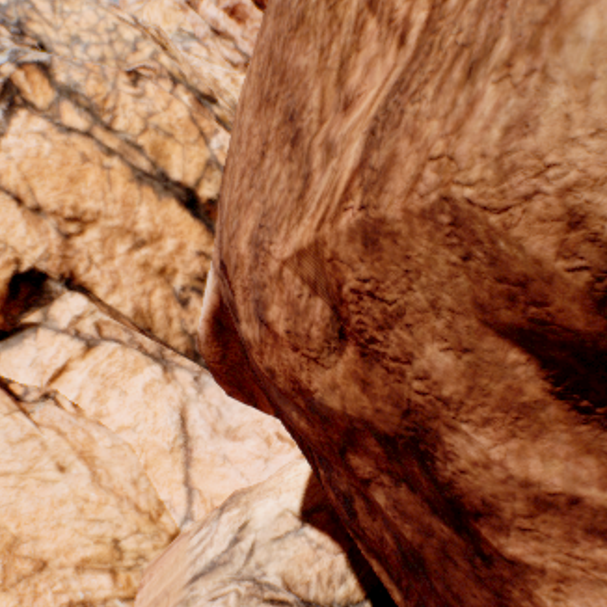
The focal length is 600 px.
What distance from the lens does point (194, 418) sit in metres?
19.9

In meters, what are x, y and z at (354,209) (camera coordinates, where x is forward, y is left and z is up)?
(3.02, -0.26, 0.46)

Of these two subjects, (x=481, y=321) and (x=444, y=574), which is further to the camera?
(x=444, y=574)

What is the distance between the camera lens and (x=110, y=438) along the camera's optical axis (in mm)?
19494

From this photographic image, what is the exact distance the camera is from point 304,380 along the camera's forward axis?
4092 millimetres

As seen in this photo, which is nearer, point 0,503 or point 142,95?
point 0,503

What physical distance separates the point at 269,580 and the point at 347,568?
2.13 meters

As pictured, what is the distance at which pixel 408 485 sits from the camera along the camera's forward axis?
381 cm

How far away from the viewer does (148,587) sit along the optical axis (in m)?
14.5

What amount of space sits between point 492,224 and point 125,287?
22954mm

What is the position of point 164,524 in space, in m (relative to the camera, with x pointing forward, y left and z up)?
(18.06, 4.26, -6.86)

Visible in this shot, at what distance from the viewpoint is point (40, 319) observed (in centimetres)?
2198

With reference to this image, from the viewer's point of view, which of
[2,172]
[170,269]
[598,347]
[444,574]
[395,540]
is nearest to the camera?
[598,347]

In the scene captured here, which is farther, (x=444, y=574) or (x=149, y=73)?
(x=149, y=73)

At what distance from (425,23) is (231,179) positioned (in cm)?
244

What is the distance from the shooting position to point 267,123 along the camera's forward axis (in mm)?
4618

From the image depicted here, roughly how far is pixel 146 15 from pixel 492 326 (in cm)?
4730

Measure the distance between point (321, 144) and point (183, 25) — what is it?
44814 mm

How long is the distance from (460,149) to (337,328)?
134 centimetres

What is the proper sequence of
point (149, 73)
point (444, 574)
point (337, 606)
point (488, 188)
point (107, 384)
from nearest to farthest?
point (488, 188) < point (444, 574) < point (337, 606) < point (107, 384) < point (149, 73)

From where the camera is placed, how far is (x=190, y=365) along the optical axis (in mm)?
21823

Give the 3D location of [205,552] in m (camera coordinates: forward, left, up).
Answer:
(14.06, 2.34, -6.05)

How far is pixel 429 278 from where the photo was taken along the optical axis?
110 inches
